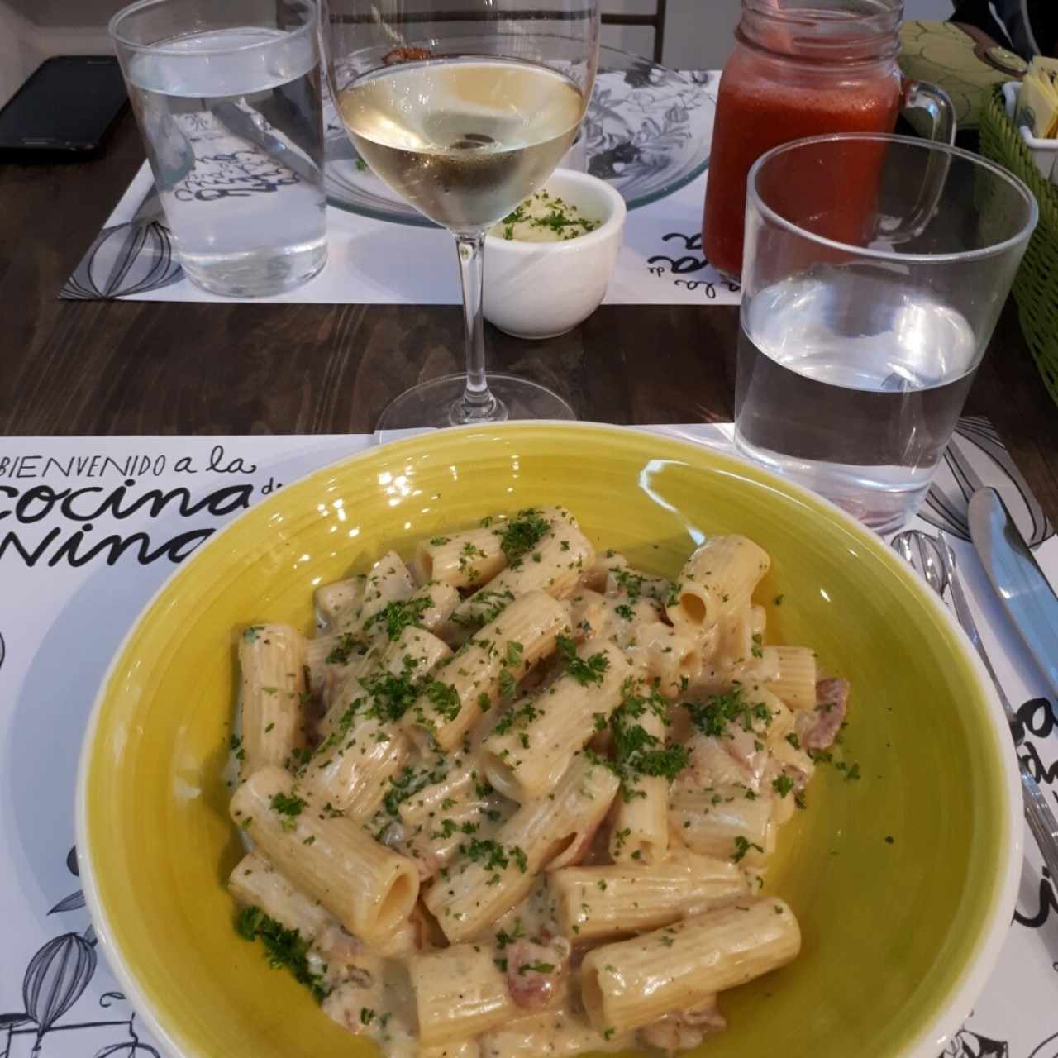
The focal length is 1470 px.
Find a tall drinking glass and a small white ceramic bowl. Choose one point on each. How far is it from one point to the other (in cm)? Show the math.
Tall drinking glass: at (869, 311), depth ≈ 48.4 cm
Small white ceramic bowl: at (555, 267), depth ≈ 52.6 cm
Gap in the image plane ≈ 10.5 cm
Depth gap = 52.6 - 48.4 = 4.2 cm
Straight-line distance = √(gap in the image plane² + depth gap²) = √(10.5² + 4.2²) = 11.3 cm
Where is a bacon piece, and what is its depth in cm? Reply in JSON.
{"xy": [684, 1027], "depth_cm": 36.0}
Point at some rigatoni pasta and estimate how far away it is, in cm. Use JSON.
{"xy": [687, 963], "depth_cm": 36.1}
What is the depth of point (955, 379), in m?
0.46
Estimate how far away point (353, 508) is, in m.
0.45
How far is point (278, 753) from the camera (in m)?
0.40
